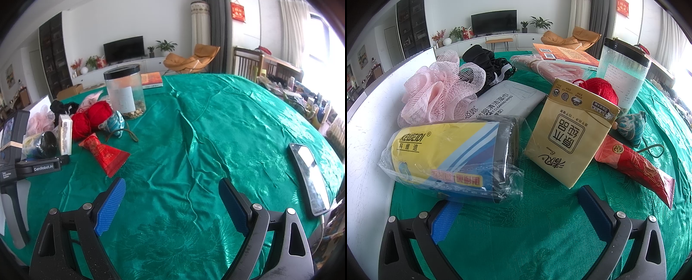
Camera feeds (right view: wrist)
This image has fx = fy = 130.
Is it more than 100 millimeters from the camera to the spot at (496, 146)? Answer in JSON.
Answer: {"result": false}
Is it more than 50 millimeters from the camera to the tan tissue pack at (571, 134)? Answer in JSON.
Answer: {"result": true}
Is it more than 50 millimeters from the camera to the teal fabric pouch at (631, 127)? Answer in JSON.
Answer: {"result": true}
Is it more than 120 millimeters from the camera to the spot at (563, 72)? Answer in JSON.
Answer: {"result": true}
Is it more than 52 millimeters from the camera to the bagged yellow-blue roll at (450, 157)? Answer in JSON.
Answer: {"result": true}
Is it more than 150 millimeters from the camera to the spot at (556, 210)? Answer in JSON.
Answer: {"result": false}
